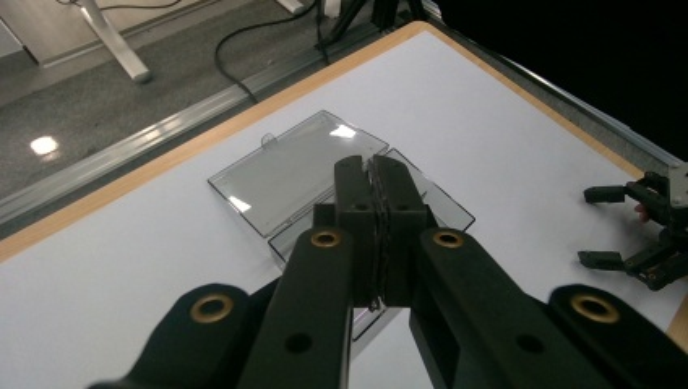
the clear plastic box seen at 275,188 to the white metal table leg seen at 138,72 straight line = 126.6 cm
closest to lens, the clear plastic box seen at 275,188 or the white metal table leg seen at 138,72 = the clear plastic box
